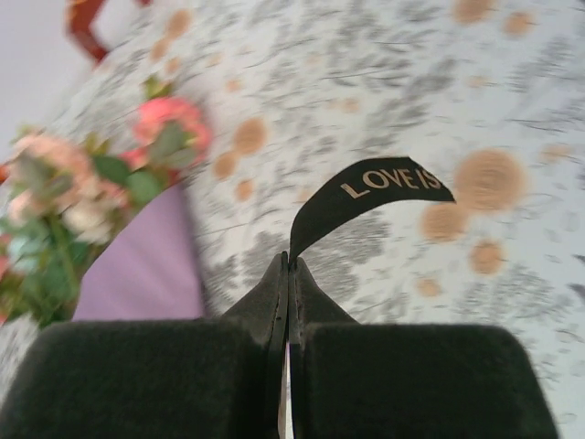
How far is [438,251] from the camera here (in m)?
0.267

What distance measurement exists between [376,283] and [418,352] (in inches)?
10.27

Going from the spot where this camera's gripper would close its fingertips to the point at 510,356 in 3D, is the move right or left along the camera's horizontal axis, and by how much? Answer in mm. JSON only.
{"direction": "right", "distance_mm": 21}

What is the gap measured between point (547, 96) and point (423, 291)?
6.41 inches

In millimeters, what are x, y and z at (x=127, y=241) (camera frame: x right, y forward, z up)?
(-160, 343, -23)

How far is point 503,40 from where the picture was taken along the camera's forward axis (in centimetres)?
26.8

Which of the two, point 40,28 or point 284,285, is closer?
point 284,285

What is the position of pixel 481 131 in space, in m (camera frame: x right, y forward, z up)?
(0.139, 0.266, 0.065)

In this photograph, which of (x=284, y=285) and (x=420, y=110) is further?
(x=420, y=110)

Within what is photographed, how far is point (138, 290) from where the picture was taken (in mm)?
333

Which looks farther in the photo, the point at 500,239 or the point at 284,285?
the point at 500,239

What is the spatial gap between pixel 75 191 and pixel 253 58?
9.70 inches

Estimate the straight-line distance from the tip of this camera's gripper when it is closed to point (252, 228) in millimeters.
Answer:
202

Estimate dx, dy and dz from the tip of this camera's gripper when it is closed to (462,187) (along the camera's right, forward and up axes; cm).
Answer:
(12.6, 11.7, 4.2)

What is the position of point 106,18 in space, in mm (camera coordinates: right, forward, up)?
(-252, 477, 267)

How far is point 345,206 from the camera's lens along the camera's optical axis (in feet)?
0.465

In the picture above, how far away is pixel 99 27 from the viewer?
1.580 feet

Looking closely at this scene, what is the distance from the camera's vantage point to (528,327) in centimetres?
23.4

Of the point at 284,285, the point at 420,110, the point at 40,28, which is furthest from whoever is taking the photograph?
the point at 40,28

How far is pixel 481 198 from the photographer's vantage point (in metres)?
0.259

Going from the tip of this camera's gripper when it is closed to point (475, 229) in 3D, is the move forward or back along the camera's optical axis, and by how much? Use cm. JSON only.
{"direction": "forward", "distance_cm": 10.9}

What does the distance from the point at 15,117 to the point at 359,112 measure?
1.712 feet

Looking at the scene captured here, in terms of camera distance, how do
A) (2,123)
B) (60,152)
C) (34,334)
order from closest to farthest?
(60,152) < (34,334) < (2,123)

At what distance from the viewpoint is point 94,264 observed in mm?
338

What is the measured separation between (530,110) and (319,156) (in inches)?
6.45

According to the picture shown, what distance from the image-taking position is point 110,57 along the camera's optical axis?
501 millimetres

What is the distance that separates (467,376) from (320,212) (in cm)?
11.1
